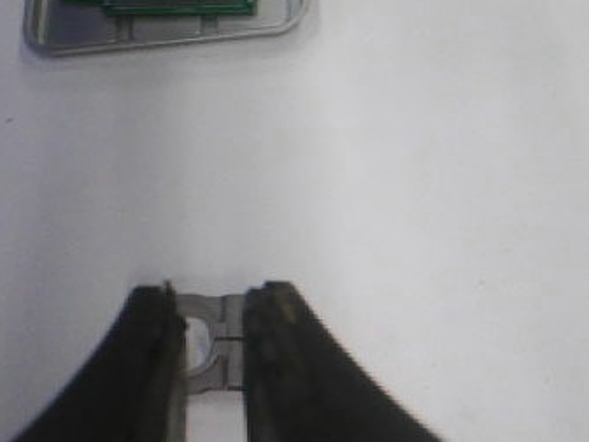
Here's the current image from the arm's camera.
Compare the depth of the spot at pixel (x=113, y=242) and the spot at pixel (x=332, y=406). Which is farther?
spot at pixel (x=113, y=242)
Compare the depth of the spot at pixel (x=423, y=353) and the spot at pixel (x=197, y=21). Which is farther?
spot at pixel (x=197, y=21)
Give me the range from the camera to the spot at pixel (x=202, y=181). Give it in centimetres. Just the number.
37.8
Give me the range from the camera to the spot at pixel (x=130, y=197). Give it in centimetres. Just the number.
37.6
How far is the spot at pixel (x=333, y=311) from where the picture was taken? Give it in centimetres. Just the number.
35.4
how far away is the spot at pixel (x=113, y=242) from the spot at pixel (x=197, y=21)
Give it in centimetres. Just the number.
11.6
